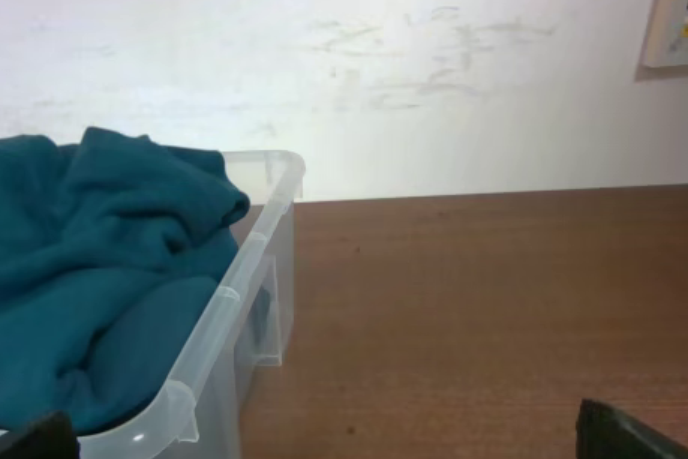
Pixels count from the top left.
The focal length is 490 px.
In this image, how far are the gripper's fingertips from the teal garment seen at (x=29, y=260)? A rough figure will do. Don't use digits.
seven inches
